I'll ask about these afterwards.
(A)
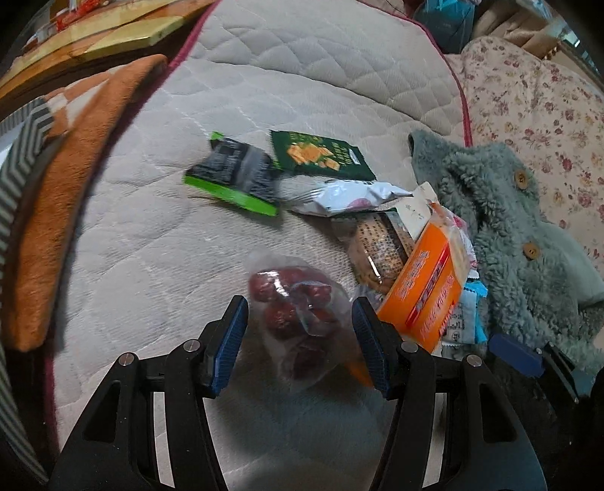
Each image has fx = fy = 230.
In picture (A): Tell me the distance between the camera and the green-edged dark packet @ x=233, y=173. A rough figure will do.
5 inches

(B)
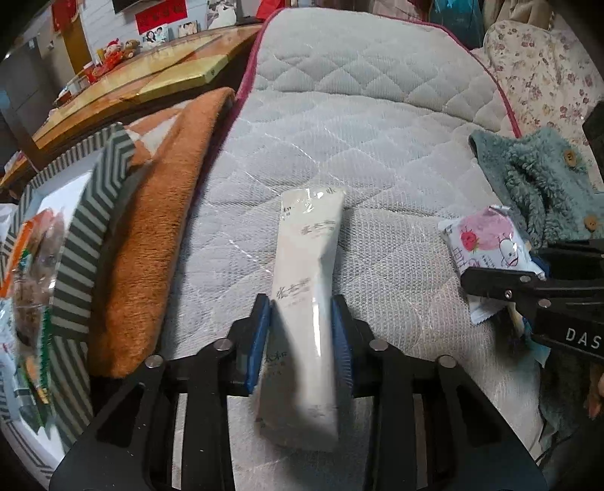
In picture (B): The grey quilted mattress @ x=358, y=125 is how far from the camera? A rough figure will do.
10 inches

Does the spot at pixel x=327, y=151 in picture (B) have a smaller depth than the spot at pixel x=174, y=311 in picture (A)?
nope

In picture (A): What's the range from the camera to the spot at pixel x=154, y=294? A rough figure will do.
5 inches

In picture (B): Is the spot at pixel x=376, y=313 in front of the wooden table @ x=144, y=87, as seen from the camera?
yep

